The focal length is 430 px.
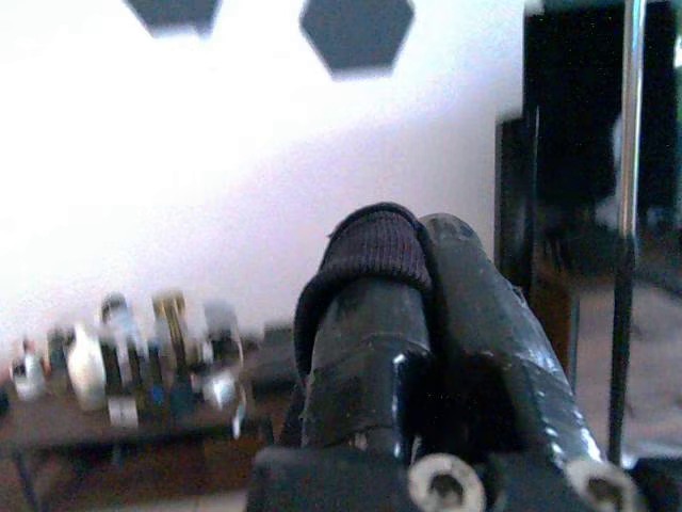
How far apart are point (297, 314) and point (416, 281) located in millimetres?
19

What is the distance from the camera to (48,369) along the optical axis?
1.01 metres

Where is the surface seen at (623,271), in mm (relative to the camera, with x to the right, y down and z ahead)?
(439, 31, 666)

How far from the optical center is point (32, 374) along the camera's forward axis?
99.3 centimetres

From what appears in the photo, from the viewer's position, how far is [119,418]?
2.861 feet

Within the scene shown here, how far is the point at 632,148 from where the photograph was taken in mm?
625

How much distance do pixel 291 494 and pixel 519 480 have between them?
3.0 cm

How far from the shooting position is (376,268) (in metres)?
0.06

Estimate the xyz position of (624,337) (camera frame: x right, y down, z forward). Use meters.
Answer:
(0.460, 0.140, 0.695)

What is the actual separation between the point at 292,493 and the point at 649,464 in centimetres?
5.2

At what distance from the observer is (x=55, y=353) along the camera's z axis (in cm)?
100.3

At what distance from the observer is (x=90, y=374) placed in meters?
0.92

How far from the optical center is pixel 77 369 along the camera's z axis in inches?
36.26

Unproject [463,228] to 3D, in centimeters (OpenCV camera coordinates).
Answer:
(2.4, -0.4, 8.4)

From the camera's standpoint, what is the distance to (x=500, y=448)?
0.07m

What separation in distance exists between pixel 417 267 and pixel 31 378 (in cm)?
120.9
